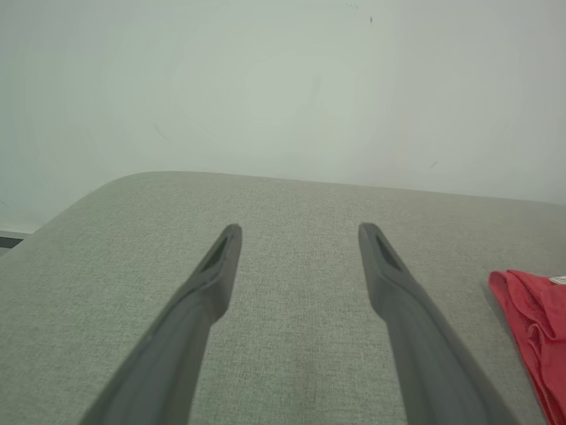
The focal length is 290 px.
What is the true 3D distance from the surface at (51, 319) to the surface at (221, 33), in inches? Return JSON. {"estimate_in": 19.6}
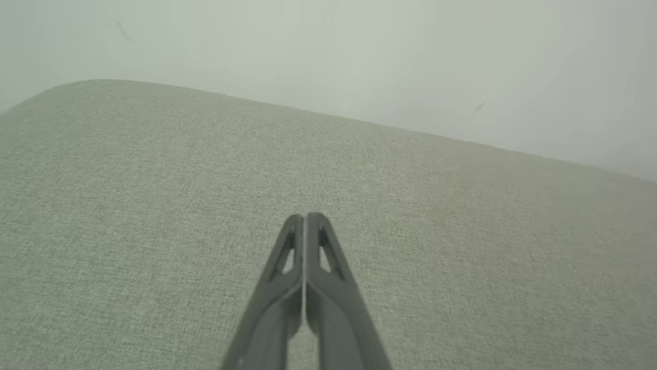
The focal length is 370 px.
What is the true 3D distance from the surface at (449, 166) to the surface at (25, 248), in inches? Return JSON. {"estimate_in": 14.0}
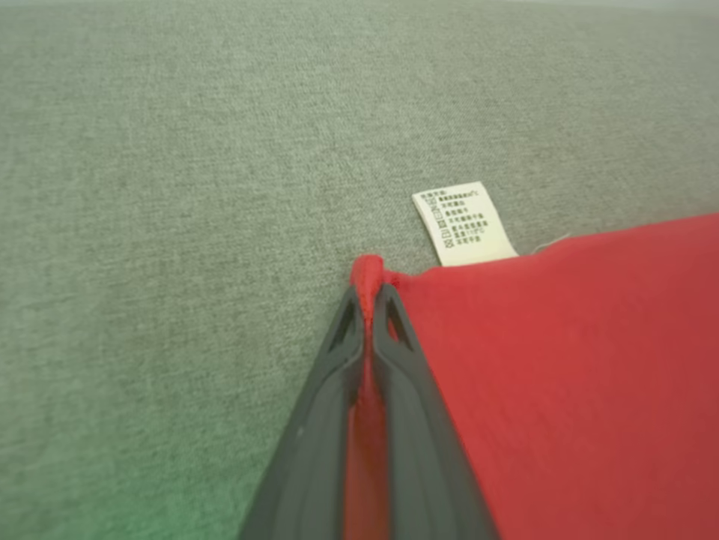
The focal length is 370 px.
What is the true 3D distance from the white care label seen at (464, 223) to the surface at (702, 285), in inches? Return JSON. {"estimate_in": 3.4}
